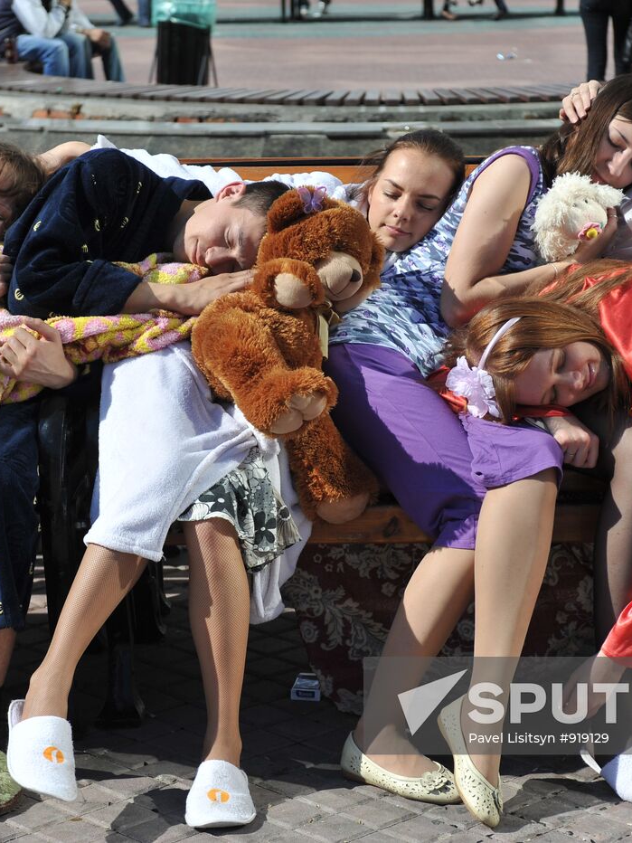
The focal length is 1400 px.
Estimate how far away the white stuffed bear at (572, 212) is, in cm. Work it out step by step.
Edges: (598, 182), (543, 260)
Physical size ≈ 24.7 cm
Size in the image = √((598 - 543)² + (260 - 182)²) = 95 px
Distance from the camera = focal length × physical size / size in the image = 1400 × 24.7 / 95 = 364.0 cm
